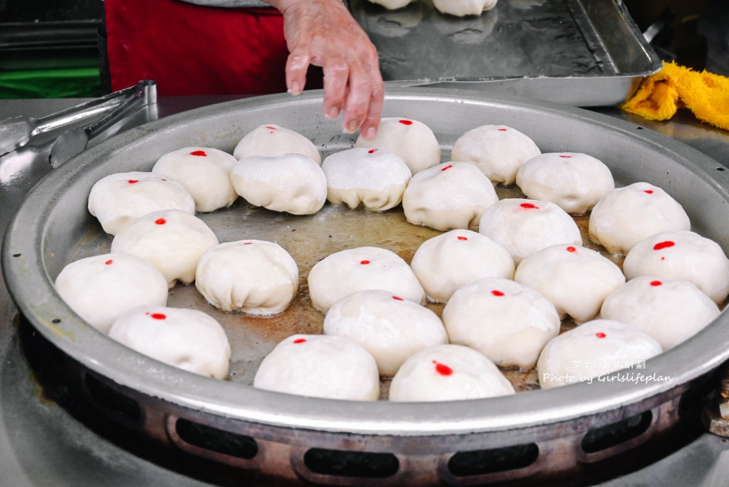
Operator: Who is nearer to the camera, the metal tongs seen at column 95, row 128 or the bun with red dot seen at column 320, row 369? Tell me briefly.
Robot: The bun with red dot, it seems.
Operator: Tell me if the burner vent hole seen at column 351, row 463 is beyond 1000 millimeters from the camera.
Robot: no
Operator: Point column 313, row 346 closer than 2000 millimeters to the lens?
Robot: yes
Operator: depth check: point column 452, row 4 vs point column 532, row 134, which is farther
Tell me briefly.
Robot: Point column 452, row 4 is the farther one.
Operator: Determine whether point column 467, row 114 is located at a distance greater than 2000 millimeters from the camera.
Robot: no
